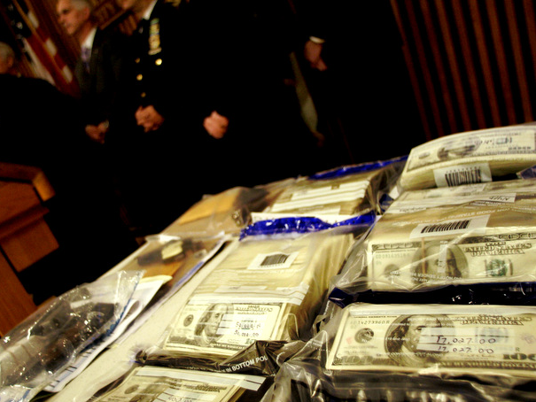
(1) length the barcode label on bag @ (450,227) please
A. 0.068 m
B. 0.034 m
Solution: A
